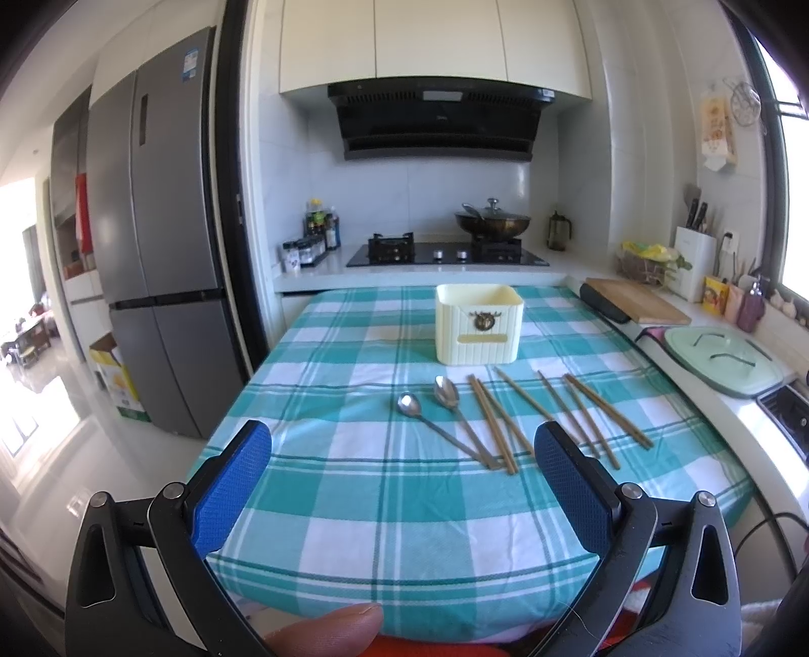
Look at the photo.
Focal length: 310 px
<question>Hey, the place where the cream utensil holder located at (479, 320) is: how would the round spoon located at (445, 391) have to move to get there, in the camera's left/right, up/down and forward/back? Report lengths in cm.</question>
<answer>Right by 6.9cm; up by 11.7cm; forward by 5.4cm</answer>
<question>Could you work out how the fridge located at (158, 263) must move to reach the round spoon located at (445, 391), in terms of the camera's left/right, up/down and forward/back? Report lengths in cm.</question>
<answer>Right by 101.9cm; down by 36.9cm; back by 42.7cm</answer>
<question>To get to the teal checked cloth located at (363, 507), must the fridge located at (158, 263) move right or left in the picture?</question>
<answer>Right</answer>
